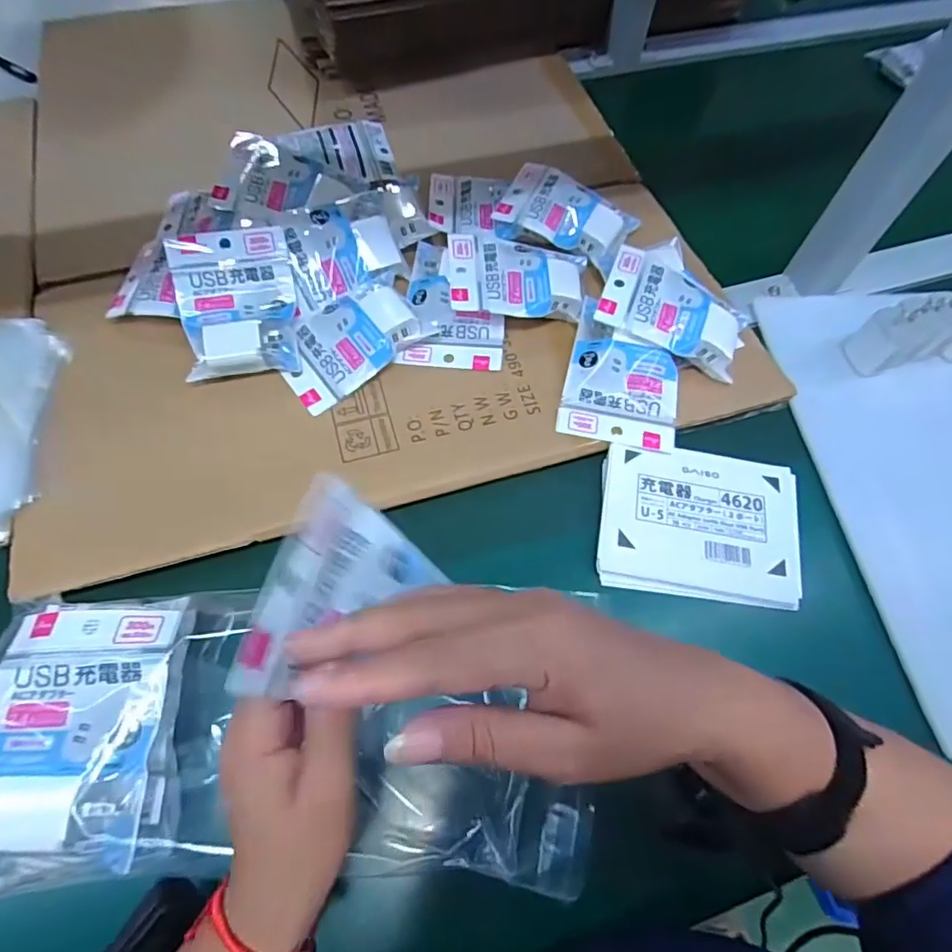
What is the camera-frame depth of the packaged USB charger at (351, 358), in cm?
48.4
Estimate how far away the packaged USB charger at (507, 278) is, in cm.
51.6
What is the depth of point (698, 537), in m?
0.429
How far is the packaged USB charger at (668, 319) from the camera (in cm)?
48.6
